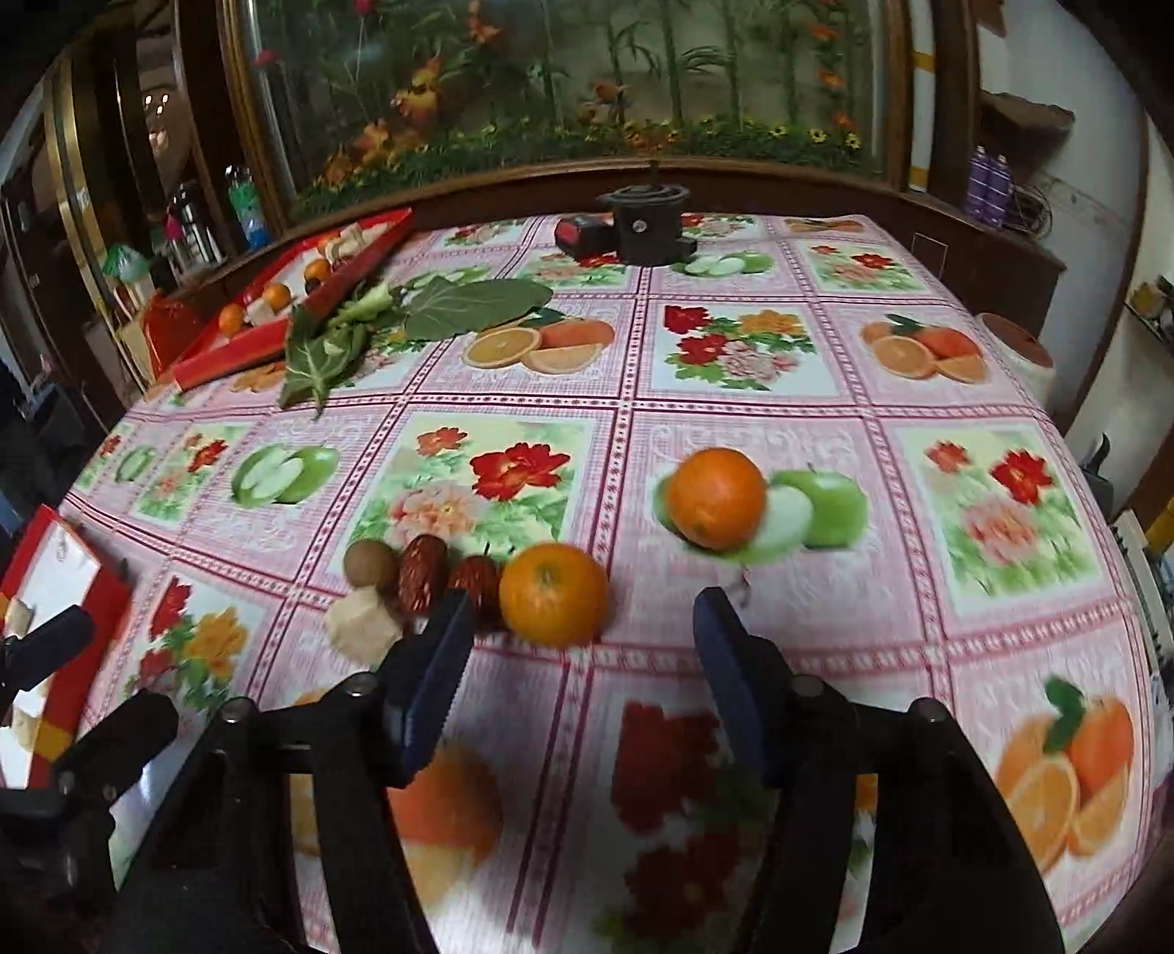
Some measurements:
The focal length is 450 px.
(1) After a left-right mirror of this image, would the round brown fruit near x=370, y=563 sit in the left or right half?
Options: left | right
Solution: right
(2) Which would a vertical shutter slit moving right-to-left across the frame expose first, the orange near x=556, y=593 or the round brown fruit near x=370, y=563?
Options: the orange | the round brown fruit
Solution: the orange
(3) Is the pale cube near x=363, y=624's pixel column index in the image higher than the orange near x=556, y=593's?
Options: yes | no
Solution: no
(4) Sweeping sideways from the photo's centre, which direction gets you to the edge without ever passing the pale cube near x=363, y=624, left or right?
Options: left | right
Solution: right
